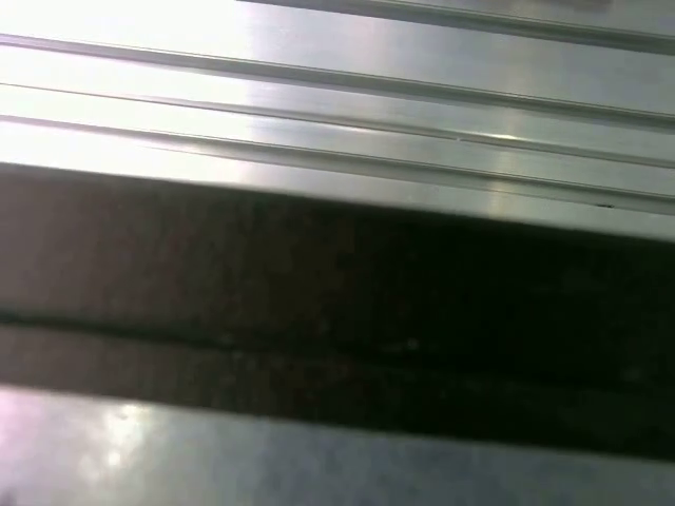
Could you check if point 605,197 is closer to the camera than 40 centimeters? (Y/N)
Y

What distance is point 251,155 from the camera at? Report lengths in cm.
20.1 centimeters

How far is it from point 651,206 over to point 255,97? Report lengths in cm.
19.9 centimeters

